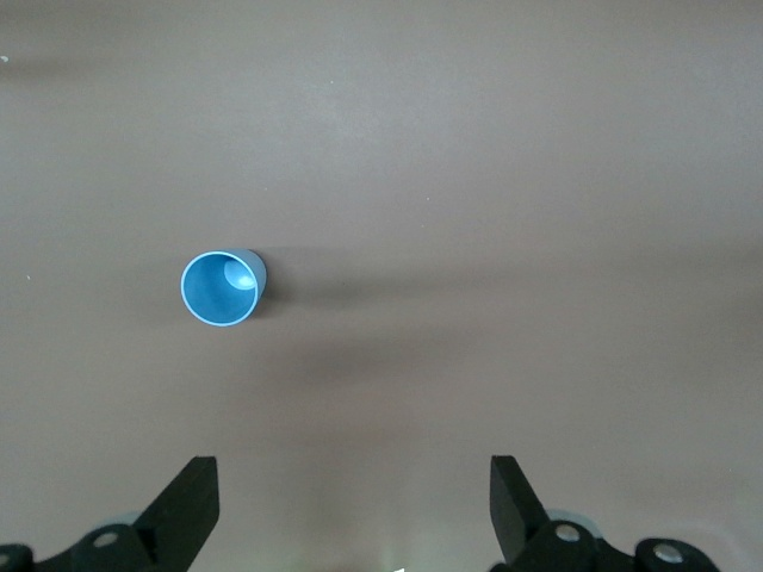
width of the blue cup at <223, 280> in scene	8.5 cm.
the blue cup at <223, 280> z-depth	56.7 cm.
